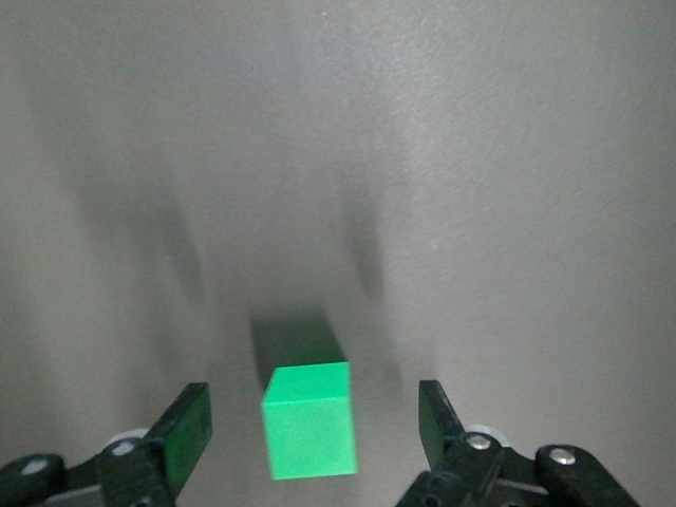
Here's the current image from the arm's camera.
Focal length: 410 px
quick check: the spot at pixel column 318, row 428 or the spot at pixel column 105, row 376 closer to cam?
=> spot at pixel column 318, row 428
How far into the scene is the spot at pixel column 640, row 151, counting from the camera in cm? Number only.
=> 17.0
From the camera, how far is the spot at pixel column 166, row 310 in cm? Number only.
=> 18.2
